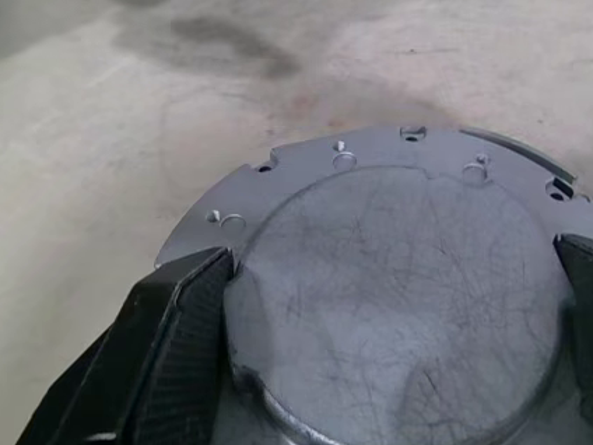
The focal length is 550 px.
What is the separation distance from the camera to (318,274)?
9.8 centimetres

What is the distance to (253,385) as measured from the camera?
0.087 meters

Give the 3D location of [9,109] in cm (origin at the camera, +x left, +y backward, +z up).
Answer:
(10.4, -20.8, 4.1)

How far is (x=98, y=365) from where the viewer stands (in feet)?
0.223

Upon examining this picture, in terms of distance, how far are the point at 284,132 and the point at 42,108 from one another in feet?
0.306

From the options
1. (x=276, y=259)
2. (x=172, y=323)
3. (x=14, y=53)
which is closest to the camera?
(x=172, y=323)

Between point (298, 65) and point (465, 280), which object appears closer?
point (465, 280)

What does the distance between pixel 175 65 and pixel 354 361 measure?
14.8cm

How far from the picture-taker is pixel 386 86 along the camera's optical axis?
0.174 m

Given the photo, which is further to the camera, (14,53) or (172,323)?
(14,53)

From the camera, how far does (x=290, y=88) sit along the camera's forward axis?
182mm

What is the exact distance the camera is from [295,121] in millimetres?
174

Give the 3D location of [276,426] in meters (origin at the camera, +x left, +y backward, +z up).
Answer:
(0.003, -0.086, -0.031)

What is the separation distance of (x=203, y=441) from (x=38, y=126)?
6.06 inches

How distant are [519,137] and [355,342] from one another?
93 mm

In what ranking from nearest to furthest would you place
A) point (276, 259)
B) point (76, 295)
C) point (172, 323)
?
point (172, 323) < point (276, 259) < point (76, 295)

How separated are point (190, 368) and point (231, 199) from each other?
0.044 meters

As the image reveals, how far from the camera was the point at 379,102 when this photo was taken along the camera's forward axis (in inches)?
6.73

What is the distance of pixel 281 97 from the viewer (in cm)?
18.1

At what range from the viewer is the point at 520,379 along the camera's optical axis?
8.1 cm

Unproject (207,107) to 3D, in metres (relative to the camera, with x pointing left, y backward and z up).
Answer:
(0.029, -0.186, 0.038)

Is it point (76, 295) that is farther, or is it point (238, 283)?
point (76, 295)
